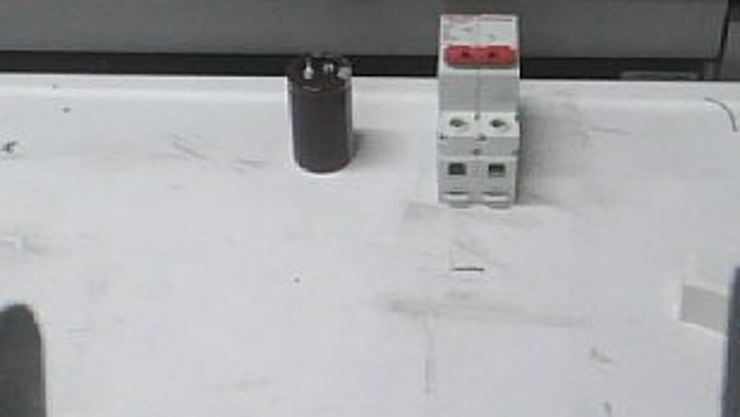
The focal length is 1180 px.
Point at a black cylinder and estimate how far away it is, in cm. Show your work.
Position in the image: (317, 75)
Endpoints: (318, 55), (322, 170)
Apparent span = sqrt((322 - 318)^2 + (170 - 55)^2) = 115 px
Real span ≈ 5.5 cm
Depth = focal length * real span / apparent span = 1180 * 5.5 / 115 = 56.4 cm
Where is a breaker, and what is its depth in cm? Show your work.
Position in the image: (477, 44)
Endpoints: (480, 15), (480, 202)
Apparent span = 202 - 15 = 187 px
Real span ≈ 8.3 cm
Depth = focal length * real span / apparent span = 1180 * 8.3 / 187 = 52.4 cm
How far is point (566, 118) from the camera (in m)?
0.578
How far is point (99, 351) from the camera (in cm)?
47.4
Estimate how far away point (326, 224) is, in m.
0.527
